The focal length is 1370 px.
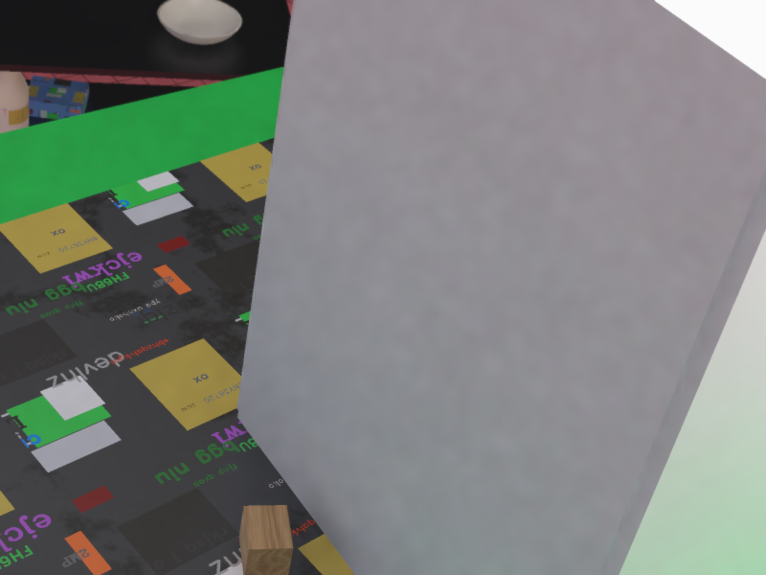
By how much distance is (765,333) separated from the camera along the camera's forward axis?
518mm

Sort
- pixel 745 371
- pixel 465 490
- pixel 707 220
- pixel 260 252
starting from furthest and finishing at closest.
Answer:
pixel 260 252 > pixel 465 490 > pixel 745 371 > pixel 707 220

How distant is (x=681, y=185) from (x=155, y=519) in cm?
41.5

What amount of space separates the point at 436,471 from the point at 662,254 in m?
0.214

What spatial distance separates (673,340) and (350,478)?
285mm

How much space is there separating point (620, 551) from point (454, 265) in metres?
0.146

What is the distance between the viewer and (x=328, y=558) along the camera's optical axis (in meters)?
0.784

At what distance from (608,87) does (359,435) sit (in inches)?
11.37

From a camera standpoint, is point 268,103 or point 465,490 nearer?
point 465,490

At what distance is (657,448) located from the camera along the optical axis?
54.1cm

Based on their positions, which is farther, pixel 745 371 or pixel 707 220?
pixel 745 371

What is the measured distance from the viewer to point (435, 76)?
0.598m

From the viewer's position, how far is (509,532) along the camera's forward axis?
0.636 metres

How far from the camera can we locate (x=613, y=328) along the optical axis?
54.0 cm

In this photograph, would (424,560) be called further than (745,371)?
Yes

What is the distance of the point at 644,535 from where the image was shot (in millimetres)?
571

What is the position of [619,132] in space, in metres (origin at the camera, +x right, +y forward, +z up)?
(0.088, 0.510, 0.058)

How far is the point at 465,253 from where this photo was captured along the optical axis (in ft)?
2.005

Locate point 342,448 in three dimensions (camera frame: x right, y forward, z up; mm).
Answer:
(-22, 754, -89)

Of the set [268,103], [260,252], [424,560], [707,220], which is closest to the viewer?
[707,220]

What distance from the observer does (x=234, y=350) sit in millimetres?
907

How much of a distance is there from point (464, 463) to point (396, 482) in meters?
0.069

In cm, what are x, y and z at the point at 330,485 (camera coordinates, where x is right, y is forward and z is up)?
(-3.0, 77.6, -11.2)
